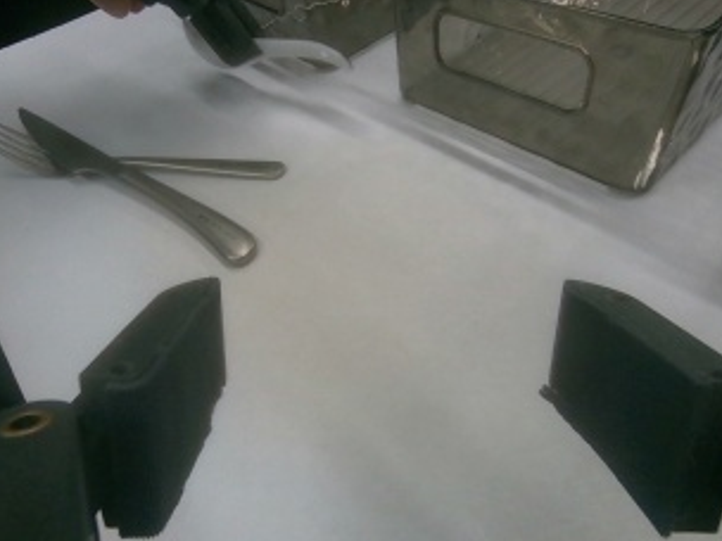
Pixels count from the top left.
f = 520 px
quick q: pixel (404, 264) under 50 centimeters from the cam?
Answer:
Yes.
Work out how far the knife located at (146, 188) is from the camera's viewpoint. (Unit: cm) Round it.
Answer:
28 centimeters.
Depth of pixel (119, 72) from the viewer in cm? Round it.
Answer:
38 centimeters.
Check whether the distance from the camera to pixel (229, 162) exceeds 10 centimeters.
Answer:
Yes.
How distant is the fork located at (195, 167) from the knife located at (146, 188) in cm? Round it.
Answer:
3 centimeters.
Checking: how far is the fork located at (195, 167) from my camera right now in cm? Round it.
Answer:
29 centimeters.
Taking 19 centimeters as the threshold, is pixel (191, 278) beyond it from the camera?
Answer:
Yes.
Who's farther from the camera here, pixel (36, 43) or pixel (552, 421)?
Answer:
Pixel (36, 43).
